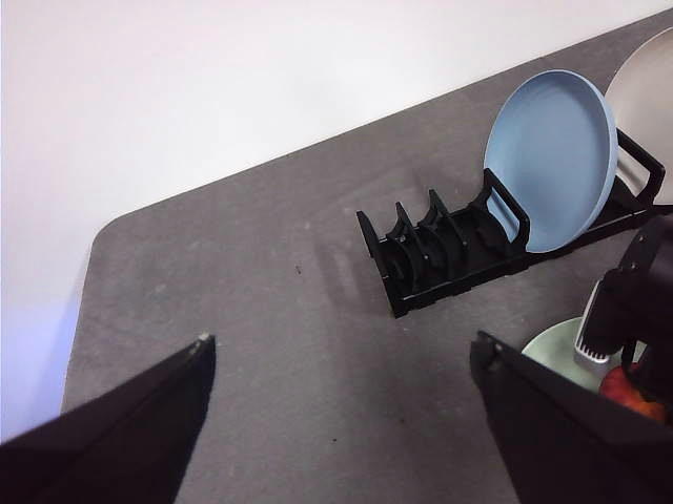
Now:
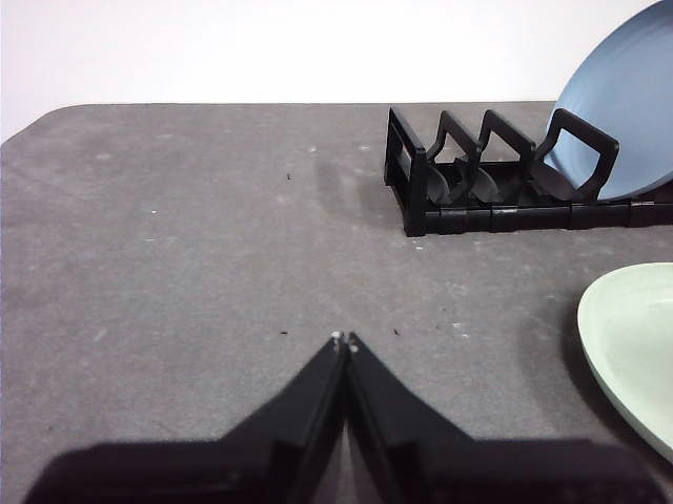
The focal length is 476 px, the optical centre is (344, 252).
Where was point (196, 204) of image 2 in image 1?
[244, 326]
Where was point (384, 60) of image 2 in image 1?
[340, 98]
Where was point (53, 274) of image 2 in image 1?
hidden
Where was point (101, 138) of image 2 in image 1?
[149, 263]
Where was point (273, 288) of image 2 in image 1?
[319, 400]
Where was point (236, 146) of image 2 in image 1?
[249, 241]
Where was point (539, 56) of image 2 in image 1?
[476, 44]
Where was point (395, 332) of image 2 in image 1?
[402, 420]
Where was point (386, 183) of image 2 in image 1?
[371, 255]
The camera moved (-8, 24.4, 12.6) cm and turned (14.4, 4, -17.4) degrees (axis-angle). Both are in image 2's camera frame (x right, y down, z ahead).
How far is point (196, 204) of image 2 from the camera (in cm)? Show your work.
In image 1: (244, 326)
Lens distortion: small
Without the rotation = (244, 326) rotated by (-14.4, -4, 17.4) degrees = (163, 414)
Parallax in y = 414 - 204 = 210 px
Pixels from centre = 414 - 252 = 162 px
Depth = (focal length · move down - pixels from centre · move ahead) / parallax = (476 · 24.4 - 162 · 12.6) / 210 = (11614.4 - 2041.2) / 210 = 9573.2 / 210 = 45.6 cm
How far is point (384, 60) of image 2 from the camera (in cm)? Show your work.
In image 1: (340, 98)
Lens distortion: small
Without the rotation = (340, 98) rotated by (-14.4, -4, 17.4) degrees = (335, 222)
Parallax in y = 222 - 60 = 162 px
Pixels from centre = 222 - 252 = -30 px
Depth = (focal length · move down - pixels from centre · move ahead) / parallax = (476 · 24.4 - (-30) · 12.6) / 162 = (11614.4 - (-378)) / 162 = 11992.4 / 162 = 74.0 cm
